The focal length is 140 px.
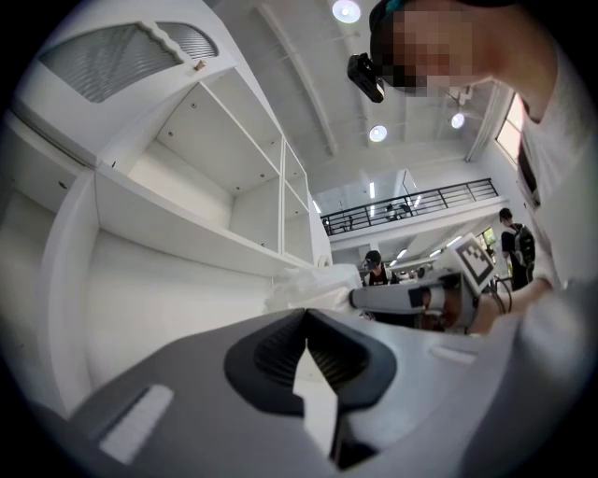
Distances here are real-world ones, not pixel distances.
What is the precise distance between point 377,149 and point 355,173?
1010mm

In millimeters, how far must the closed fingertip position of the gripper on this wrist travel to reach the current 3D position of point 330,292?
40

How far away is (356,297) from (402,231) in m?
4.11

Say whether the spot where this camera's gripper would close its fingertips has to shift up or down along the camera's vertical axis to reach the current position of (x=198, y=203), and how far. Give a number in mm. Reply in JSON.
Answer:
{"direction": "up", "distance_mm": 174}

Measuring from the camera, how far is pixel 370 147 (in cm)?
340.3

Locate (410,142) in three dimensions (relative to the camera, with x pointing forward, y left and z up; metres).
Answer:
(2.960, -3.150, 2.796)

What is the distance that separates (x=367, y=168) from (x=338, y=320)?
490.3cm

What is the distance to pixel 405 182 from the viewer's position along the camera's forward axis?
12.148 feet

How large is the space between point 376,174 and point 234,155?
4707 millimetres

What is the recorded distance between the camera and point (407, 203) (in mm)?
3565

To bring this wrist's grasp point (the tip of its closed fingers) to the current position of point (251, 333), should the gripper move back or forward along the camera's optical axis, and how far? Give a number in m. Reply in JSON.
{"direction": "back", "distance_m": 0.041}

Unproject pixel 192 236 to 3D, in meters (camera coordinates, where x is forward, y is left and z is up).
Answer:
(0.220, 0.198, 0.005)

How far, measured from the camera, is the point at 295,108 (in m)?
2.84

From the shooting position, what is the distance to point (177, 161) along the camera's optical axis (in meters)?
0.34

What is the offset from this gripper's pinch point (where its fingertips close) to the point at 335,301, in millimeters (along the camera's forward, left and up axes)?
(32, -30, -13)

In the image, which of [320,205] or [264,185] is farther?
[320,205]

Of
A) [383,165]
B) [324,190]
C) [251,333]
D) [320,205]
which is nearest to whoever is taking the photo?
[251,333]

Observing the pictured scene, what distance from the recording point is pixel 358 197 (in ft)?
16.30

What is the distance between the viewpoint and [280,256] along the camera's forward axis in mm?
392

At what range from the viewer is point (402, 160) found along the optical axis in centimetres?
336.4

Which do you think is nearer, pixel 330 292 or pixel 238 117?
pixel 330 292

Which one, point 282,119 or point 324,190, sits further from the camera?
point 324,190

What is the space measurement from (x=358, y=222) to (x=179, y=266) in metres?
4.55

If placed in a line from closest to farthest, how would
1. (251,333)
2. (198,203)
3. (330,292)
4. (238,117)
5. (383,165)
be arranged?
(251,333)
(330,292)
(198,203)
(238,117)
(383,165)

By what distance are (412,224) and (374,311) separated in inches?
167.63

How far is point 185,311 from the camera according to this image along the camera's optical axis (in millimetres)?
298

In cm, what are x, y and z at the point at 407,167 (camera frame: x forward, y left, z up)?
(340.8, -324.5, 218.7)
